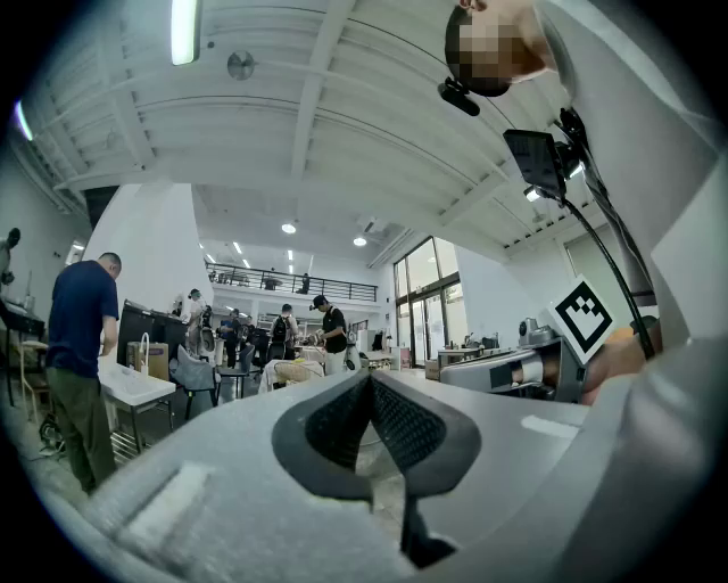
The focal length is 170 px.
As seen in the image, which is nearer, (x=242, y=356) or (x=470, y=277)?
(x=242, y=356)

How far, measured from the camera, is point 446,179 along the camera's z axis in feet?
5.253

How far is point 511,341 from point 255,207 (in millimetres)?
8665

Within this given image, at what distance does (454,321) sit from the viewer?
4402 mm

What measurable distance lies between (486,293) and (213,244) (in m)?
10.706

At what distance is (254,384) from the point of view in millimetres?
2800

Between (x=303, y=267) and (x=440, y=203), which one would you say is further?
(x=303, y=267)

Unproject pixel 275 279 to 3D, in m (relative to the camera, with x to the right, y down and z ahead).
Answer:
(-3.805, -0.346, 6.692)

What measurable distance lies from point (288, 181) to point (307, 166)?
252mm

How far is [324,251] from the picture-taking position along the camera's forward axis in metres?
7.683

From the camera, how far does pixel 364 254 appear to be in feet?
26.671

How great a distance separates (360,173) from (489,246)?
8.216 ft

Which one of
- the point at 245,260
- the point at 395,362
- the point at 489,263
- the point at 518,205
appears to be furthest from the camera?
the point at 245,260

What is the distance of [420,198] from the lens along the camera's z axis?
1892mm

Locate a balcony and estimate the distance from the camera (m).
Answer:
(280, 277), 6.889 m

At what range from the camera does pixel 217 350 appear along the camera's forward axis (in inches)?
145.68

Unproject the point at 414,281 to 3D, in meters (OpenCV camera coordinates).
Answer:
(1.782, -0.223, 6.246)

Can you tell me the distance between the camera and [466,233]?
2.334m
